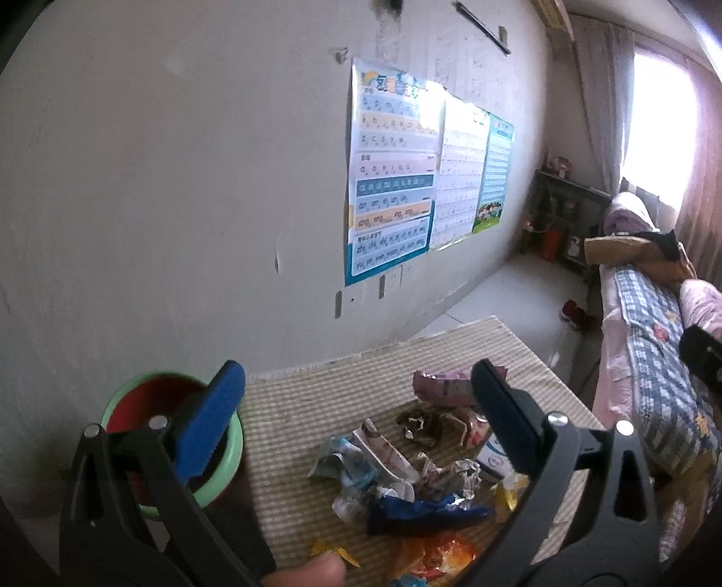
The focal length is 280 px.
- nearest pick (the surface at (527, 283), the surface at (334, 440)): The surface at (334, 440)
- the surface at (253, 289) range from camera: 562 millimetres
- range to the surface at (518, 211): 1721 millimetres
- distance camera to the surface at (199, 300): 481 millimetres
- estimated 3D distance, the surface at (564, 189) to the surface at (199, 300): 2665 millimetres
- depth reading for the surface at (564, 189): 1849 millimetres
